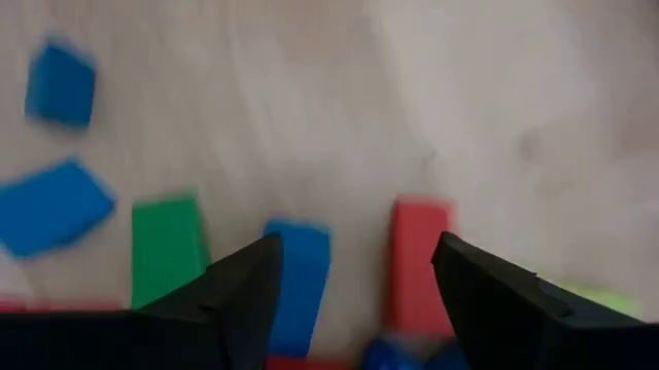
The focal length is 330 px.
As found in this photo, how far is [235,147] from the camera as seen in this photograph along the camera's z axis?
15.6 centimetres

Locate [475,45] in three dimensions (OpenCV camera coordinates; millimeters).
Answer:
(72, -70, 165)

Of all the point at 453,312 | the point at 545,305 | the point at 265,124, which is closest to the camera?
the point at 545,305

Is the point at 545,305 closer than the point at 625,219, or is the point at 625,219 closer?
the point at 545,305

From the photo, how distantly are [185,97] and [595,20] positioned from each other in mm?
209

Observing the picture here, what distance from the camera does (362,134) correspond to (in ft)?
0.525

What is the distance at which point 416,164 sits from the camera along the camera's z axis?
162mm

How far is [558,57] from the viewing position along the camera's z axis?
0.552ft

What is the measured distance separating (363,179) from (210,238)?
0.077 m

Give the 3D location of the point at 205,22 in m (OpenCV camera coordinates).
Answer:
(-0.059, -0.077, 0.156)

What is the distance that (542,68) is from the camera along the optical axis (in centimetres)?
16.7

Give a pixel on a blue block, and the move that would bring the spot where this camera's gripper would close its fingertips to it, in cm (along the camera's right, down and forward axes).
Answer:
(299,276), offset (-2.3, 1.9, 2.8)

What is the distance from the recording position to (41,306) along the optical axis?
148mm

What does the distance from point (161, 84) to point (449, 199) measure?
0.147 meters

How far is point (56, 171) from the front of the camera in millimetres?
145

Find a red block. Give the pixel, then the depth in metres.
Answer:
(418, 256), 0.148 metres

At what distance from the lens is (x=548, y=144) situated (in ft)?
0.547

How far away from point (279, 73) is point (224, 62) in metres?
0.026

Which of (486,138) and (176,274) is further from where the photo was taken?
(486,138)
